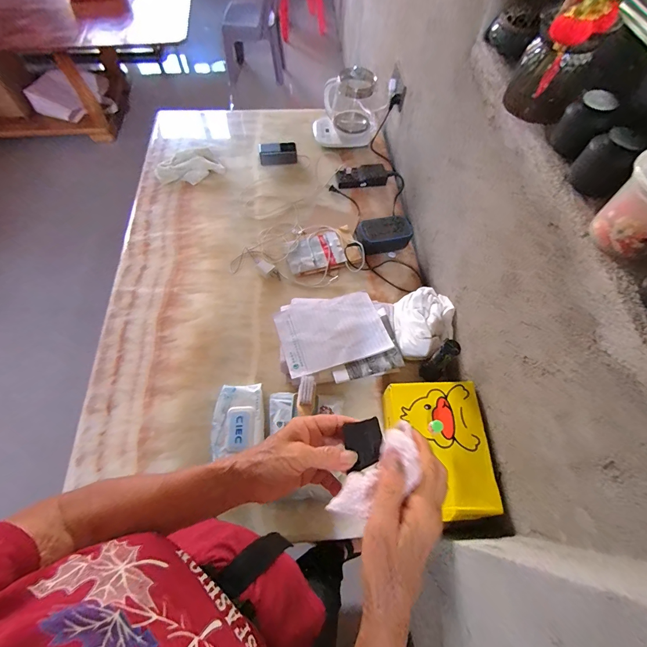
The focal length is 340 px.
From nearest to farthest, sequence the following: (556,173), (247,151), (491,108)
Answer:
1. (556,173)
2. (491,108)
3. (247,151)

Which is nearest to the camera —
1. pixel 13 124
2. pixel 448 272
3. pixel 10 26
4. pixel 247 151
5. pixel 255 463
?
pixel 255 463

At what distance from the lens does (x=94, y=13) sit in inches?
66.36

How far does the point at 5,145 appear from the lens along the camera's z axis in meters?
1.787

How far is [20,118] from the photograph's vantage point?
5.685 ft

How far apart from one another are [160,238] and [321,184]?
541mm

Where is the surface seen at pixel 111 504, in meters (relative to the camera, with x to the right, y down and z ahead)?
(-0.197, 0.168, 0.313)

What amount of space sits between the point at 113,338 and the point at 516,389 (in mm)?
920

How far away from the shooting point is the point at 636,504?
0.388 m

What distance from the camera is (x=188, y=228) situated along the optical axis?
103.7cm

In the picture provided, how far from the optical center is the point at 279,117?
128.5 centimetres

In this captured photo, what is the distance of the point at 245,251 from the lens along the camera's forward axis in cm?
97.2

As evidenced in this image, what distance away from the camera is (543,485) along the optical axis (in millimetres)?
541

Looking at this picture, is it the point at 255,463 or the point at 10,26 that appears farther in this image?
the point at 10,26

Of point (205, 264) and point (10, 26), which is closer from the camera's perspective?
point (205, 264)

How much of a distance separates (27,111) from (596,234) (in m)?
2.590

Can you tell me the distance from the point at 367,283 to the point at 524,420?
0.527m

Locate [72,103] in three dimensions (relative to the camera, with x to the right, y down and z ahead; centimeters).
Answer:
(-135.5, -118.8, 181.6)

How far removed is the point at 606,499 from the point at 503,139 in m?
0.581

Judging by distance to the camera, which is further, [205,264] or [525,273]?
[205,264]

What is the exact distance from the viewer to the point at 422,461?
0.945 feet

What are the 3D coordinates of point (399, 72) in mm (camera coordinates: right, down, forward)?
(258, -848, 1137)

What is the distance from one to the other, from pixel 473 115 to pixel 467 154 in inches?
2.85
